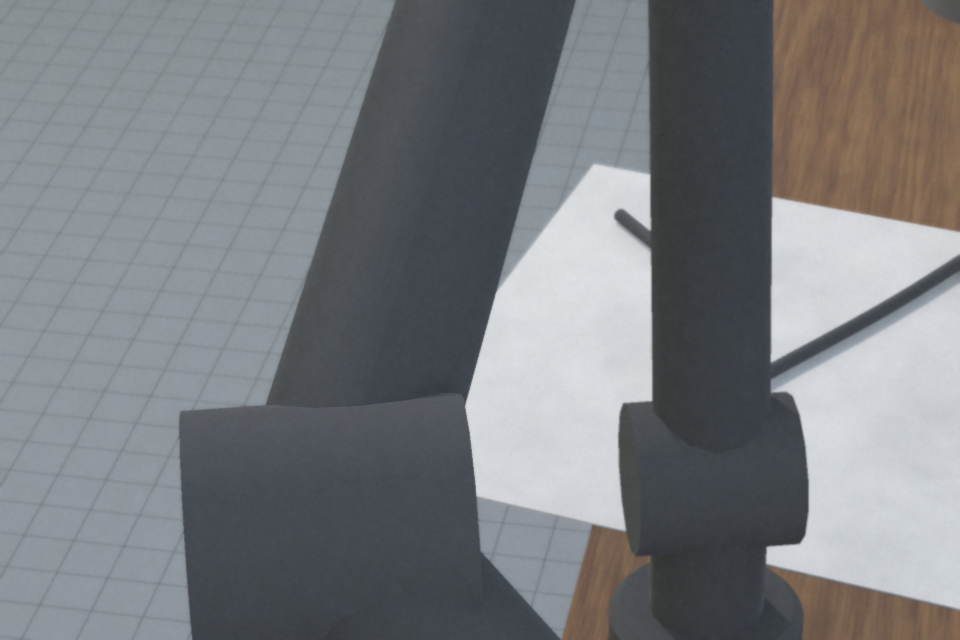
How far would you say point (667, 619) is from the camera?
3.344 feet

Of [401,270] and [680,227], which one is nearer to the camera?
[401,270]

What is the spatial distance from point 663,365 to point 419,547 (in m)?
0.416

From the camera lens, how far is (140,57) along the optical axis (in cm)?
331.3

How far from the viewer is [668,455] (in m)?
0.973

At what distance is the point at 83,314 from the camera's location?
2821 millimetres

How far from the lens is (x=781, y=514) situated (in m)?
0.979

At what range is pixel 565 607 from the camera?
240.2 cm

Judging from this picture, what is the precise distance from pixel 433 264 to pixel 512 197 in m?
0.036

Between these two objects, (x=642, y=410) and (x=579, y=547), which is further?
(x=579, y=547)

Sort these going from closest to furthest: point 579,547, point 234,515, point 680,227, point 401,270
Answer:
point 234,515, point 401,270, point 680,227, point 579,547

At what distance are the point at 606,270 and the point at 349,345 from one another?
28.23 inches

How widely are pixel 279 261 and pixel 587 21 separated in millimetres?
663

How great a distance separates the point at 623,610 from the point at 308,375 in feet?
1.507

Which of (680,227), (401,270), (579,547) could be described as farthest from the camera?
(579,547)

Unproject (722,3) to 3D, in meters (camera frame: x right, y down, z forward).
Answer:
(0.081, -0.106, 0.913)

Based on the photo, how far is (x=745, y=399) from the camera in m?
0.970

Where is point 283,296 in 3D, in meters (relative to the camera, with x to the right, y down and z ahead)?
(-0.206, -0.025, 2.845)

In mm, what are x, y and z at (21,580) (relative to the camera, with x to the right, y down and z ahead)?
(-413, 234, 2446)

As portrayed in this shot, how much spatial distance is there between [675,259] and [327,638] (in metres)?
0.402

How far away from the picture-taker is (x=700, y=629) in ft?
3.327

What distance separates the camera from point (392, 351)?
0.593 meters
